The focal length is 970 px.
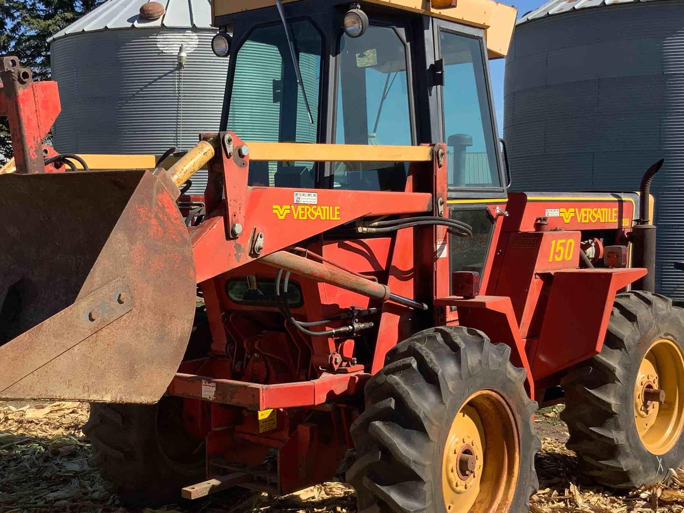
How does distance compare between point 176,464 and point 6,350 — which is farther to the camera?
point 176,464

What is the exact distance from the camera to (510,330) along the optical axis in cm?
585

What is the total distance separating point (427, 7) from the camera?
18.6ft

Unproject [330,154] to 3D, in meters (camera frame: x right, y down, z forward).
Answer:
(-0.06, -0.51, 4.91)

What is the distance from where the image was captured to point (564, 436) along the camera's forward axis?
8.33 metres

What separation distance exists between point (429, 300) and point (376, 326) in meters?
0.45

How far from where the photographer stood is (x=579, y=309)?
6.20 m

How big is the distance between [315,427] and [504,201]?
2.01 m

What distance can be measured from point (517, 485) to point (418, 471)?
2.94 ft

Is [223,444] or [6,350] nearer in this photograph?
[6,350]

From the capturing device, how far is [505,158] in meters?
6.61

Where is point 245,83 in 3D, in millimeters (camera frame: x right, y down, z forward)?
(-592, -1058, 5922)

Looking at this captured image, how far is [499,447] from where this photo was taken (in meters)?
5.29

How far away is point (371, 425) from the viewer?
182 inches

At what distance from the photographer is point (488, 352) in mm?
5041

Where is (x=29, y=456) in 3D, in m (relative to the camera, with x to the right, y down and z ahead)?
(-2.42, 1.55, 7.32)

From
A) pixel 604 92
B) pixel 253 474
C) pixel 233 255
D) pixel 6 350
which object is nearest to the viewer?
pixel 6 350

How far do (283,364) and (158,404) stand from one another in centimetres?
87

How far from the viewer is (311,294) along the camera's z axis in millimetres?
5157

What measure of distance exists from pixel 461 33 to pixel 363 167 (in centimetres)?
123

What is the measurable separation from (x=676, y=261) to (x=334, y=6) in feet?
53.8

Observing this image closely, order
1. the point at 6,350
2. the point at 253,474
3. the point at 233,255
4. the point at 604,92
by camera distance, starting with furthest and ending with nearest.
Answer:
the point at 604,92, the point at 253,474, the point at 233,255, the point at 6,350

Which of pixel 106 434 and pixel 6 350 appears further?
pixel 106 434
